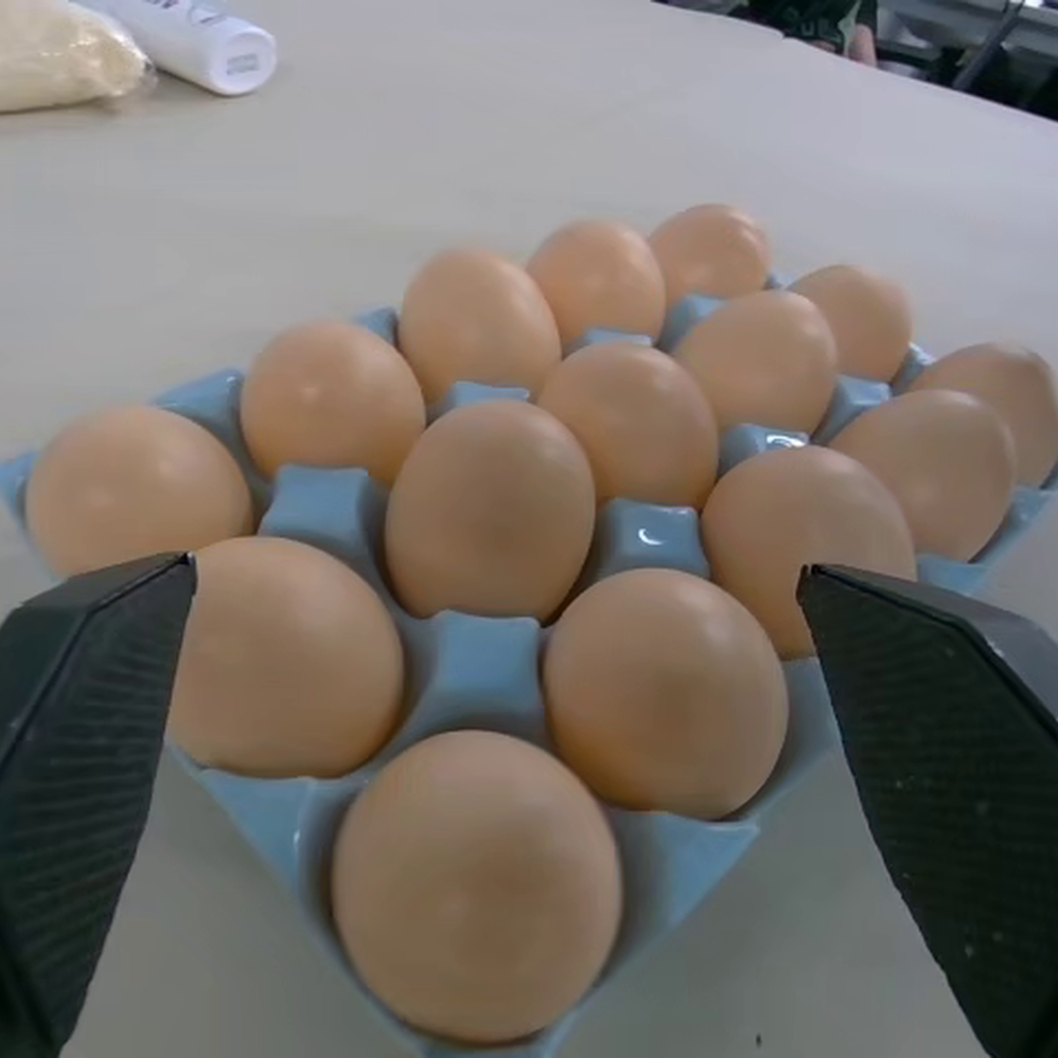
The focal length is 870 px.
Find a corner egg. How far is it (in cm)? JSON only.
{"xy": [133, 483], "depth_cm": 14.9}
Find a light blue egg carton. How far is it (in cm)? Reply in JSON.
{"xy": [474, 666], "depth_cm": 14.0}
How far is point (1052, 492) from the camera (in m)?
0.217
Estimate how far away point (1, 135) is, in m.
0.346
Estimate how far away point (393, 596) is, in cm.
16.1
